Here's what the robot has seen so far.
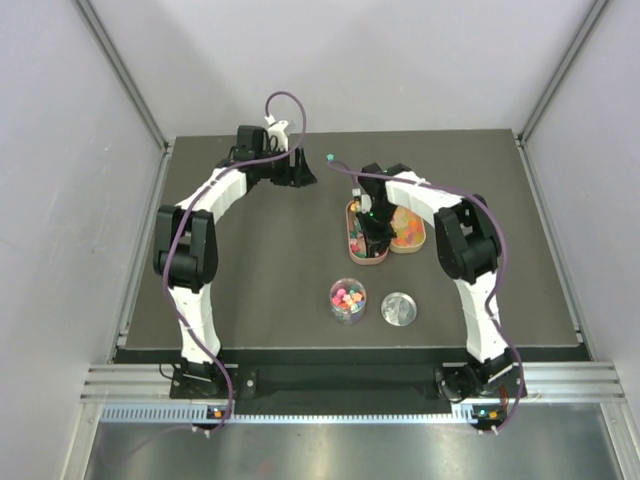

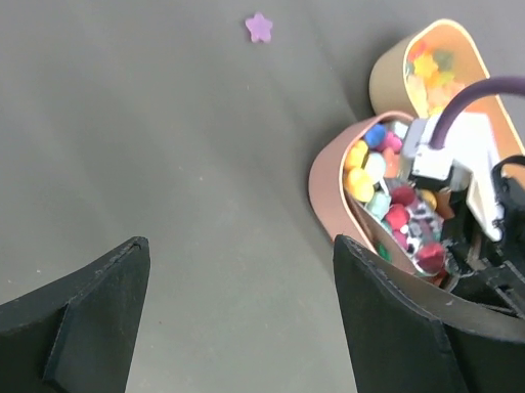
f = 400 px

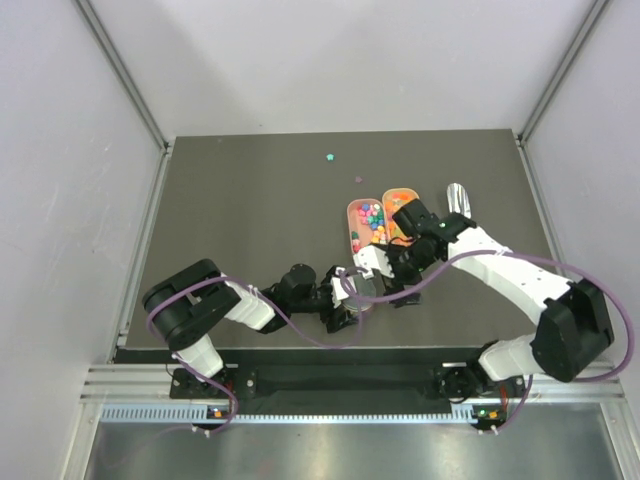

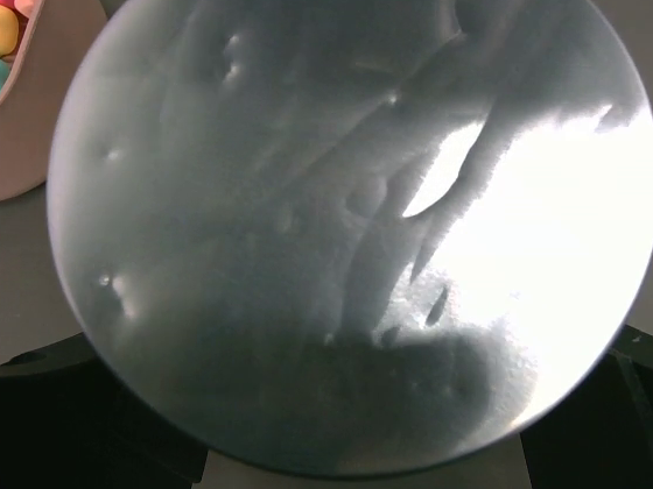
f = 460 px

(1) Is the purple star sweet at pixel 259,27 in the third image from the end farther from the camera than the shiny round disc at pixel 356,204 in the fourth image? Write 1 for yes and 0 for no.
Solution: 1
